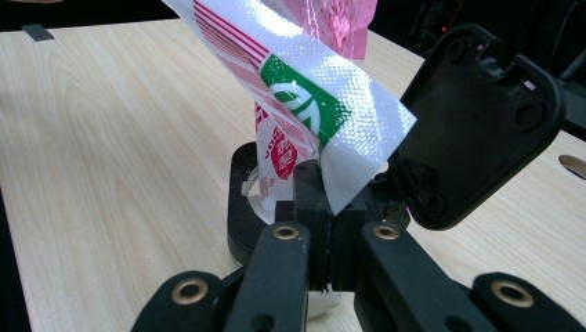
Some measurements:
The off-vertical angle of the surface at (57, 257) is 90°.
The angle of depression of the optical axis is 43°.
